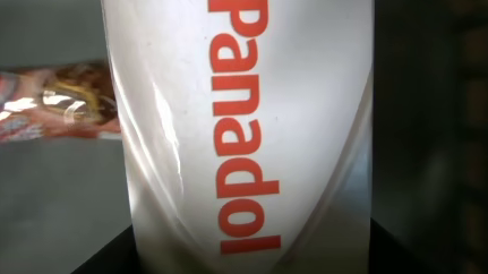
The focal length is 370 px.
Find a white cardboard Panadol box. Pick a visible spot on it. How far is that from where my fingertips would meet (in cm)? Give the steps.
Where the fingertips would meet: at (247, 235), depth ≈ 9.5 cm
White cardboard Panadol box: at (240, 34), depth ≈ 6.5 cm
Forward = object depth - fingertip depth = 6.5 - 9.5 = -3.0 cm
Right of the fingertips ≈ -0.1 cm
Down from the fingertips ≈ -4.6 cm
Distance = √(forward² + right² + down²) = √((-3.0)² + (-0.1)² + (-4.6)²) = 5.5 cm
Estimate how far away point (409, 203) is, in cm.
22.9
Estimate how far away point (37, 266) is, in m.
0.209
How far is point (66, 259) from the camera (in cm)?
21.0
